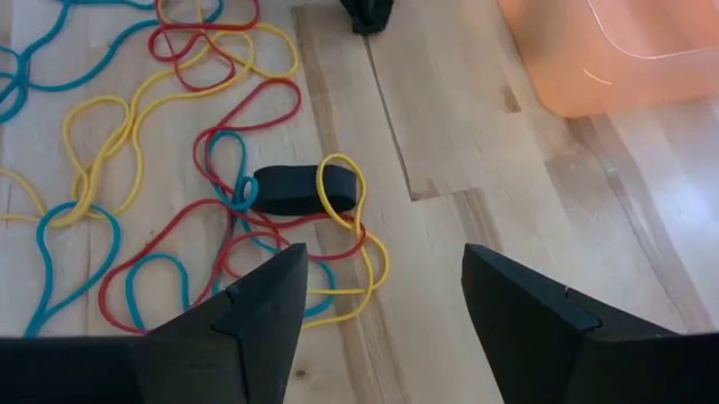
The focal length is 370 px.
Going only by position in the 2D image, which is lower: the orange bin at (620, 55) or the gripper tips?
The gripper tips.

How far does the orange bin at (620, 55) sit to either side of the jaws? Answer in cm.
11.5 centimetres to the right.

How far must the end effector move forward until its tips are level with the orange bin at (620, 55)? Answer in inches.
Approx. 3.6 inches.

